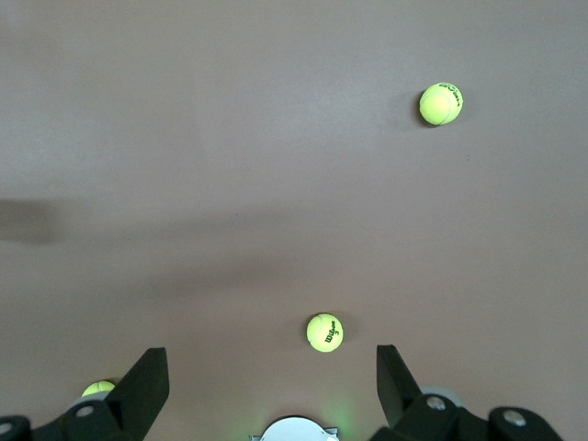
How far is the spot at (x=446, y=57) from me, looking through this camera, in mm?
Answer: 600 mm
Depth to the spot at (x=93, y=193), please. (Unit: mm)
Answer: 647 mm
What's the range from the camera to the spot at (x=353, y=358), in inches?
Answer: 28.3 in
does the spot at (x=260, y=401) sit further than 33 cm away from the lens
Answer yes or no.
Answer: yes
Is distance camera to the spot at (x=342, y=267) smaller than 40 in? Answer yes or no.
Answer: yes
